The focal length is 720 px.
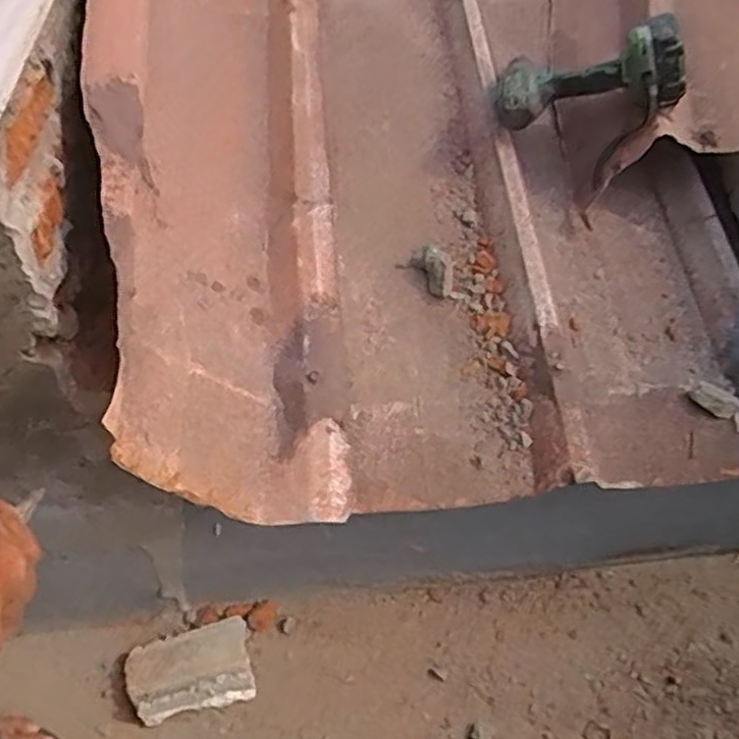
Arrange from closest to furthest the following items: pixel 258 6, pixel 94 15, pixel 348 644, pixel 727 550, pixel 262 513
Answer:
pixel 262 513, pixel 94 15, pixel 348 644, pixel 727 550, pixel 258 6

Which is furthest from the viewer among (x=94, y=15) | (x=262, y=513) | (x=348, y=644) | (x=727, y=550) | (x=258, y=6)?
(x=258, y=6)

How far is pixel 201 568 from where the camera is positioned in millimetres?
807

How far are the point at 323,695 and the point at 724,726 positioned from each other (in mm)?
455

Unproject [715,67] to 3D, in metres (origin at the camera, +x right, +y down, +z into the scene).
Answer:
(0.448, -0.391, 0.924)

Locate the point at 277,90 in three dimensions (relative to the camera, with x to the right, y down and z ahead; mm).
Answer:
(-123, -374, 959)

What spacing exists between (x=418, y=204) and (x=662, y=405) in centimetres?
37.6

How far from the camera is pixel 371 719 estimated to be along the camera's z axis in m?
0.795

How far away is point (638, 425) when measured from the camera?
0.774 metres

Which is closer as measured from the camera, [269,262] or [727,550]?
[269,262]

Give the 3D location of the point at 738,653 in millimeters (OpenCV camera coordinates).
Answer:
(448, 345, 869)

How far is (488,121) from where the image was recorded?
3.101 ft

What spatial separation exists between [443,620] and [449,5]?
2.932 feet

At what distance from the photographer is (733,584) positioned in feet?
3.037

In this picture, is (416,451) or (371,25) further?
(371,25)

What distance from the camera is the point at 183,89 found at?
90.8 centimetres

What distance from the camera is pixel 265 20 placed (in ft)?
3.394

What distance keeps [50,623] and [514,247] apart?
68.2 centimetres

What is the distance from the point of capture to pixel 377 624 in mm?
856

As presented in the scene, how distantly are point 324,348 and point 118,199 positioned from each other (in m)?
0.256

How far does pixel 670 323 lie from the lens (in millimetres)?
839

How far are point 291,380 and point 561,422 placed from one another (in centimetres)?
27.7

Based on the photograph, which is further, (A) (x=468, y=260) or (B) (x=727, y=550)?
(B) (x=727, y=550)
